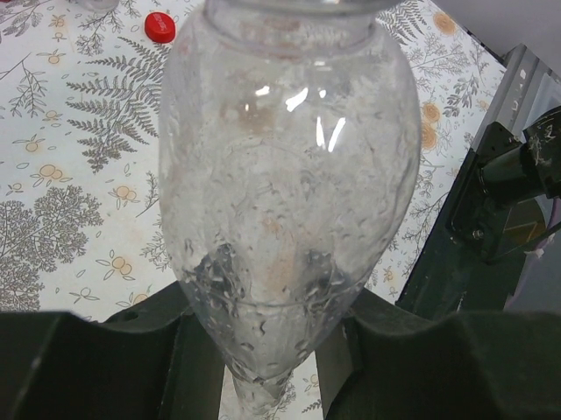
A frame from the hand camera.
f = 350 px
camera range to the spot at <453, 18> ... 524 millimetres
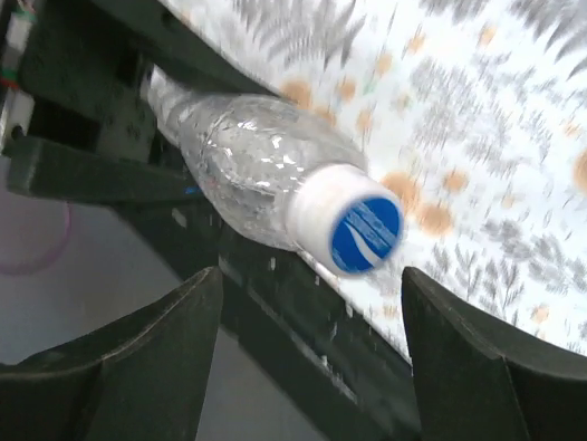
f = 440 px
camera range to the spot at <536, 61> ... 363 millimetres
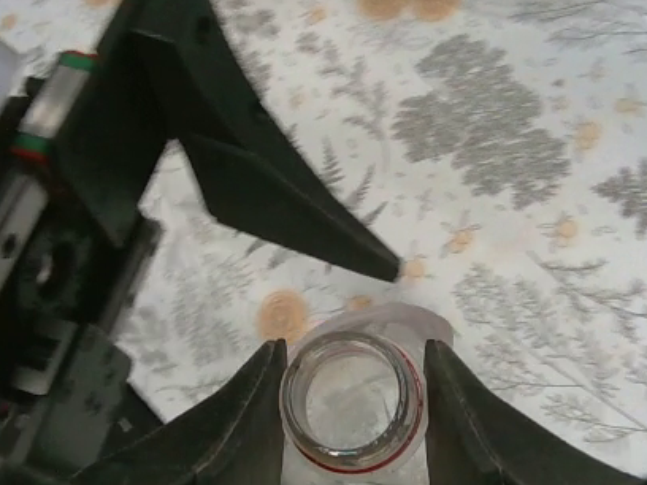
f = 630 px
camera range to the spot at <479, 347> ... 360 millimetres
